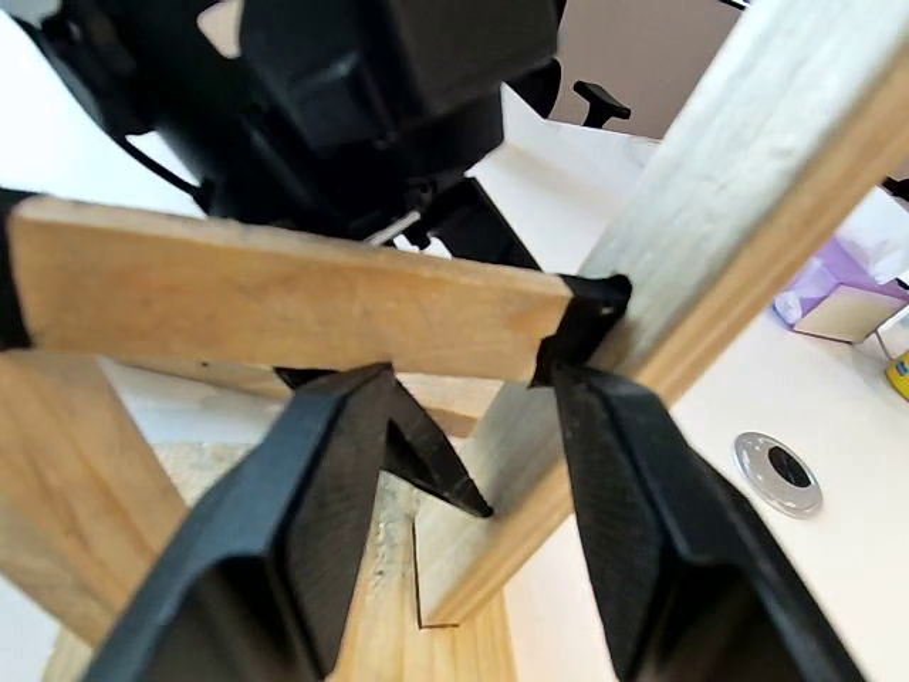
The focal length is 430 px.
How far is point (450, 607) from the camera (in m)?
0.15
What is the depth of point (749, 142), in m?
0.08
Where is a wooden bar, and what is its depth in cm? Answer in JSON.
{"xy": [121, 283], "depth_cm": 7.2}
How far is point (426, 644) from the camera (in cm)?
14.9
